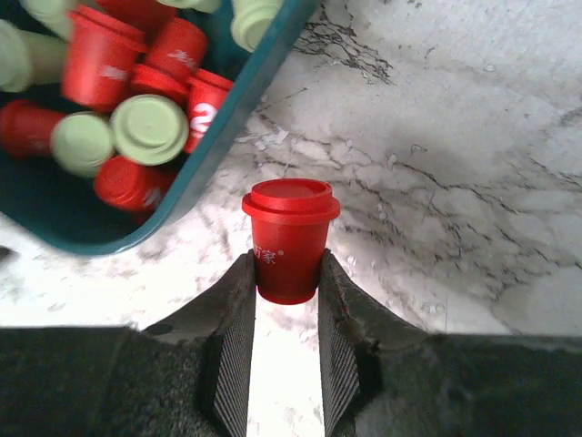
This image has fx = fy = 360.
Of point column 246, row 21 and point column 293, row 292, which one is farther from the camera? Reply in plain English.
Comparing point column 246, row 21 and point column 293, row 292, the more distant object is point column 246, row 21.
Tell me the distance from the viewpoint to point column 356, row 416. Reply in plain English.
From the viewpoint of this photo, point column 356, row 416 is 2.7 inches away.
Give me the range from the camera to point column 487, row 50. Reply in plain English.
Along the camera's viewing axis, point column 487, row 50 is 7.9 inches out.
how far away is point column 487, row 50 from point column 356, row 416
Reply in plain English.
The estimated distance from point column 487, row 50 to point column 356, row 416 is 8.4 inches.
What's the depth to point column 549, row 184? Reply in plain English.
From the viewpoint of this photo, point column 549, row 184 is 7.9 inches away.
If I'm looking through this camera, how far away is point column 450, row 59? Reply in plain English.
The scene depth at point column 450, row 59 is 8.0 inches.
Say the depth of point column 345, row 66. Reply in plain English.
Point column 345, row 66 appears at a camera distance of 8.3 inches.
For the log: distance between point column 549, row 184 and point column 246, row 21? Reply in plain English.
Point column 246, row 21 lies at a distance from point column 549, row 184 of about 7.4 inches.
